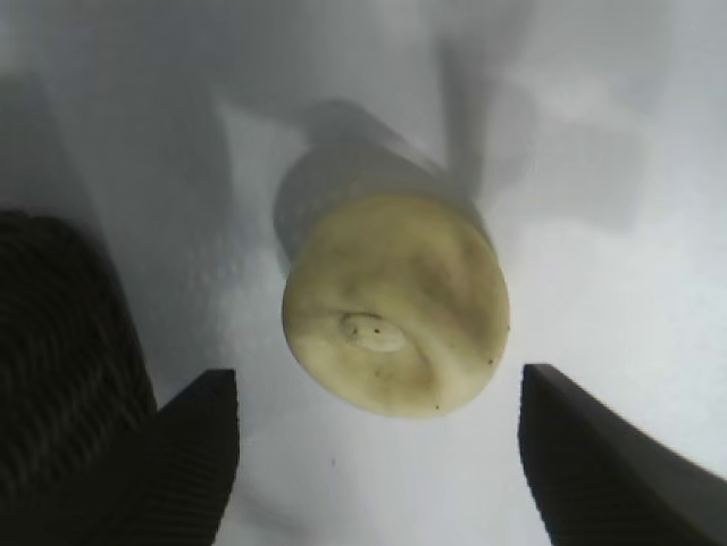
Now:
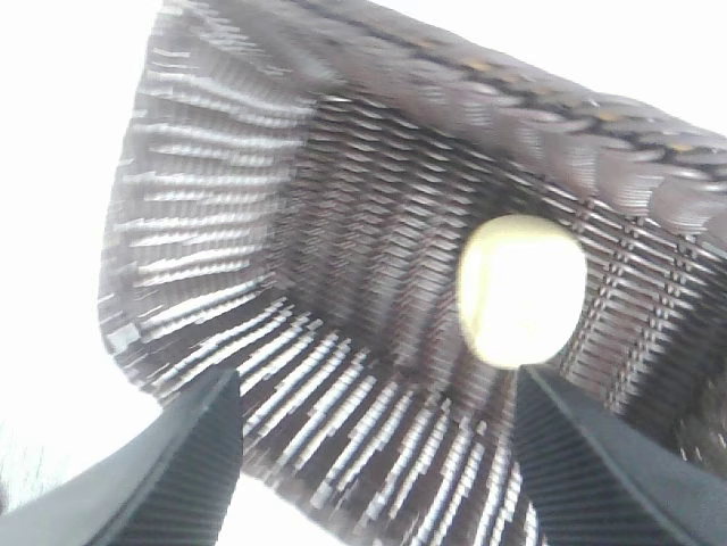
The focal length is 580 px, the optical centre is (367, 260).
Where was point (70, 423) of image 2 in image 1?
out of view
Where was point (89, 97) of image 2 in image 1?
out of view
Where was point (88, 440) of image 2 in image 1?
out of view
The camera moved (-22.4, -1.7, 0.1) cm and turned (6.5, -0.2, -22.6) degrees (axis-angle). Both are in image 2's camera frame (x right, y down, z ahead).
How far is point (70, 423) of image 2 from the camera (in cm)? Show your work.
Match in image 1: out of view, so can't triangulate
Depth ≈ 32.5 cm
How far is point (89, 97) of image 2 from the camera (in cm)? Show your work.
Match in image 1: out of view, so can't triangulate
Depth ≈ 28.0 cm
